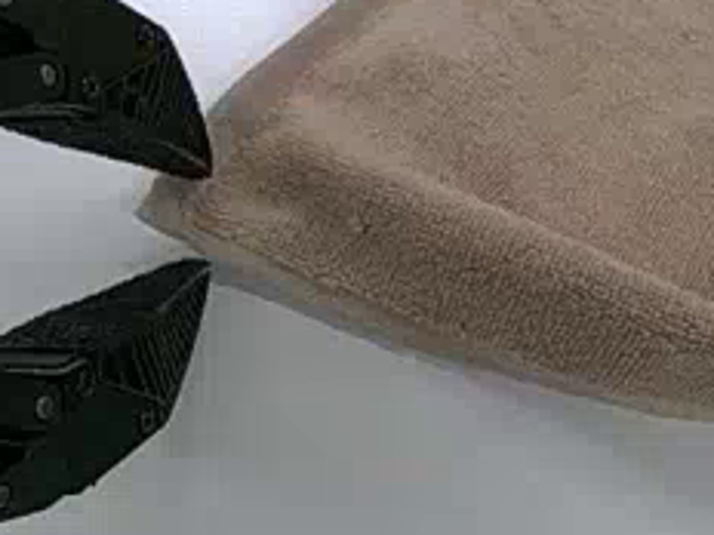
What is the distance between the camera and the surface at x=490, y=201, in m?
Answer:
0.216m
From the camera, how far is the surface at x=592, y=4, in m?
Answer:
0.254m
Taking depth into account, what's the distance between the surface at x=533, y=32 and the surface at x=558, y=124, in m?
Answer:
0.040m
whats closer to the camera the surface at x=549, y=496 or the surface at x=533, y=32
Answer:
the surface at x=549, y=496
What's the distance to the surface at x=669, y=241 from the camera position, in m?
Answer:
0.218m
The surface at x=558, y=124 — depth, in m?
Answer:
0.231m
